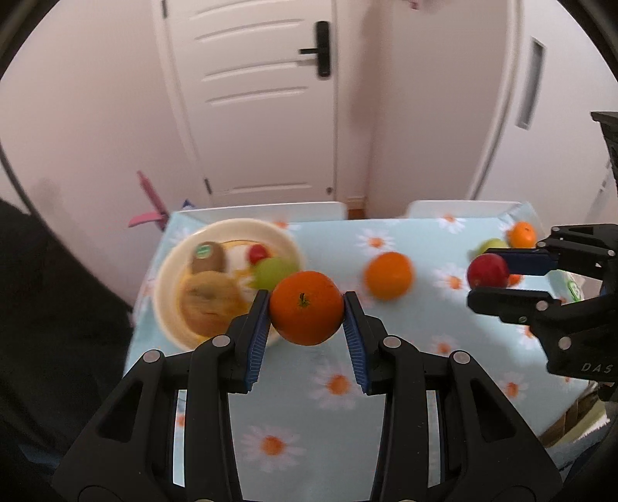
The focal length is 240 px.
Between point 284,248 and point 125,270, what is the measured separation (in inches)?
28.99

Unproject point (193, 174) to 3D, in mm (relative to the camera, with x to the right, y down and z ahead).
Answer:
(-663, -360, 1236)

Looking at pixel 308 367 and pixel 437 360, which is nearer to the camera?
pixel 437 360

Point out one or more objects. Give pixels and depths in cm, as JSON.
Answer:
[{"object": "table", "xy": [347, 438], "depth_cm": 16.6}, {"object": "white panelled door", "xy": [251, 100], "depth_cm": 96.8}]

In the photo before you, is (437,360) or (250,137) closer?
(437,360)

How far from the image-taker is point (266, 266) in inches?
9.77

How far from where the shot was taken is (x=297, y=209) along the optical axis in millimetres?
346

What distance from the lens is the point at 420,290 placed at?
276 millimetres

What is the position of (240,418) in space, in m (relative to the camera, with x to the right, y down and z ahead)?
(-0.069, 0.185, 0.182)

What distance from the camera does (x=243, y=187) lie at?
1.352 meters

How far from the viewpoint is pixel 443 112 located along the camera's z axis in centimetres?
45.3

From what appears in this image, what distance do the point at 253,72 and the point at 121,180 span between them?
0.719 meters

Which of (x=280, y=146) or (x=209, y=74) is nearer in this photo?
(x=209, y=74)

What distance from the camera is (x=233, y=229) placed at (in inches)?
13.04

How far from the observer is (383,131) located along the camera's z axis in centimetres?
94.5

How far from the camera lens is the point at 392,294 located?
245mm

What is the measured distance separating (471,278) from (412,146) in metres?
0.685

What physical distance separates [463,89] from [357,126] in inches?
30.47
